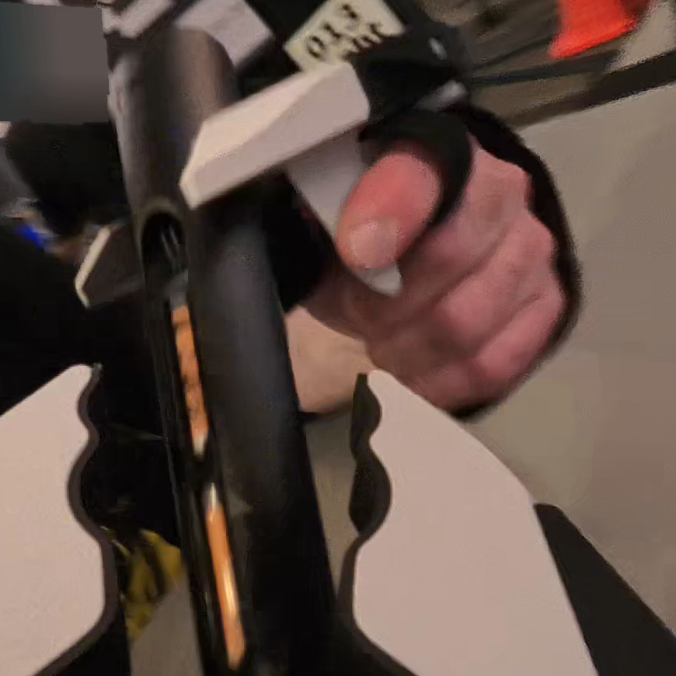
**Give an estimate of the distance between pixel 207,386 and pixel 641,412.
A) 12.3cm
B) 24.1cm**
B)

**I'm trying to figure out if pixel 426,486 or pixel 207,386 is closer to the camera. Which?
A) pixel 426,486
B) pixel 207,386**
A)

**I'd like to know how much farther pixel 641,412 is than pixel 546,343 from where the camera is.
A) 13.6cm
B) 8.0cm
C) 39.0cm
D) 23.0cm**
B)

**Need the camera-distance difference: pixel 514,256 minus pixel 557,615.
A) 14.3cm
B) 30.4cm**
A)

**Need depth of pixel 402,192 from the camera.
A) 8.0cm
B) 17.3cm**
B)

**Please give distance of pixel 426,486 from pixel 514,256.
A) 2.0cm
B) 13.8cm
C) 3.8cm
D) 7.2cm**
B)

